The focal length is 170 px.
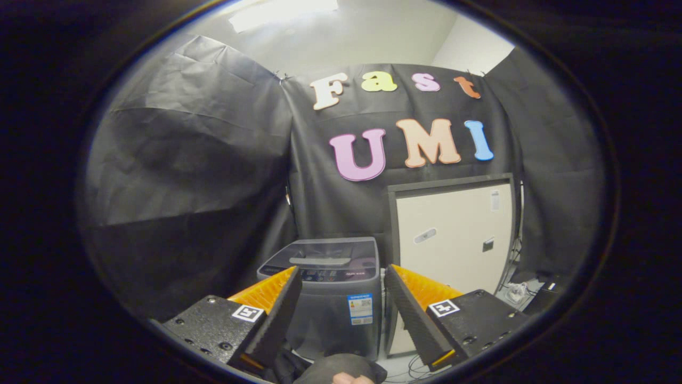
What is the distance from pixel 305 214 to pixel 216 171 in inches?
15.71

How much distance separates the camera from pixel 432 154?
0.61 m

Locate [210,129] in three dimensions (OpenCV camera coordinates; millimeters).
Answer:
(-397, -233, 357)

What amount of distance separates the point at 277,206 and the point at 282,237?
144 mm

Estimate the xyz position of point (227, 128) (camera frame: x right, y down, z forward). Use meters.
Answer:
(-0.383, -0.263, 0.426)

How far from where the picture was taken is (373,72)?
65.3 cm

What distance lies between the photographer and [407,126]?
620 millimetres

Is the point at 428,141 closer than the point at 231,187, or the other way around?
the point at 231,187

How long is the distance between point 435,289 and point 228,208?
550 mm

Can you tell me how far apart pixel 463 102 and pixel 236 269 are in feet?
4.19

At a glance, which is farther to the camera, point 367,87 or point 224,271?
point 367,87

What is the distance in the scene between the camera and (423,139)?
2.009 feet

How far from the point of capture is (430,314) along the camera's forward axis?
0.203ft

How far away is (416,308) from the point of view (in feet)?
0.24

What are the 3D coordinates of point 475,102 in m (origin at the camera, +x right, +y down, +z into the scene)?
(0.706, -0.601, 0.599)

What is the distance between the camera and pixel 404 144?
631mm

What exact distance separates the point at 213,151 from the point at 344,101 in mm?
583

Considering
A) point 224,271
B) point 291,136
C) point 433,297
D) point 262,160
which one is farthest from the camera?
point 291,136

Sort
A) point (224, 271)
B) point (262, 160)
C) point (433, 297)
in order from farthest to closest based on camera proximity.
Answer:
point (262, 160) > point (224, 271) > point (433, 297)

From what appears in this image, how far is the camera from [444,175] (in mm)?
617

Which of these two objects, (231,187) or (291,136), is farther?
(291,136)

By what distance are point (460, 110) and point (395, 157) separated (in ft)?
1.56

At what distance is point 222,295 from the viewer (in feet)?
1.18
